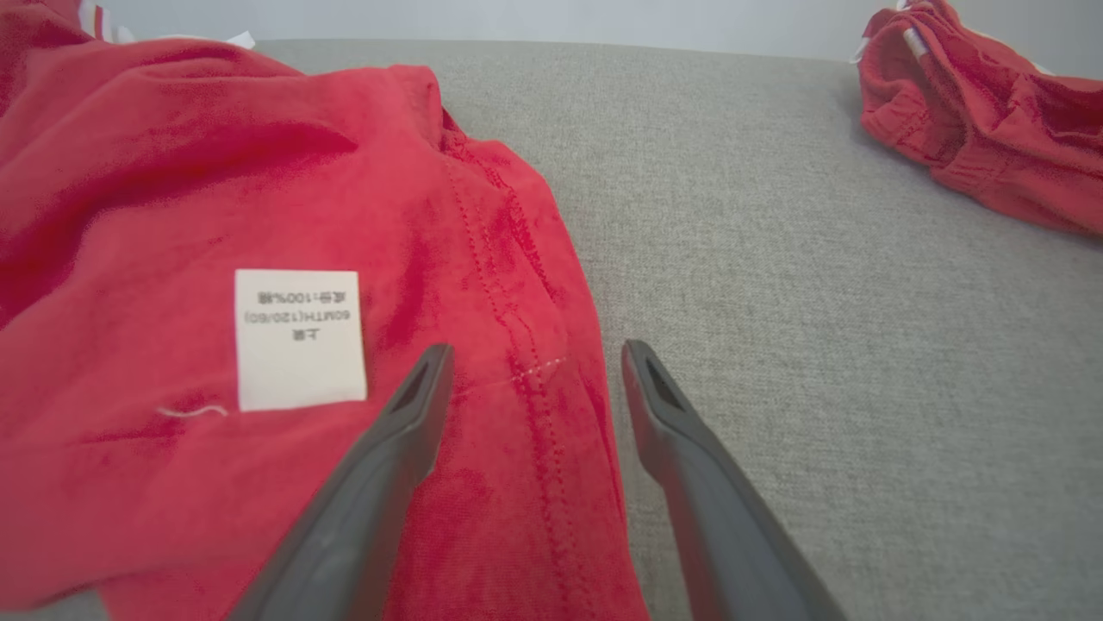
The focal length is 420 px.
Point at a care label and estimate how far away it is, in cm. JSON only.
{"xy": [296, 304], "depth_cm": 10.0}
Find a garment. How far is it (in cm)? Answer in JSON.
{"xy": [201, 162], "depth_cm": 12.8}
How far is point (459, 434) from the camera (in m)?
0.10
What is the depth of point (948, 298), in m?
0.14
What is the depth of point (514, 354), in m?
0.12
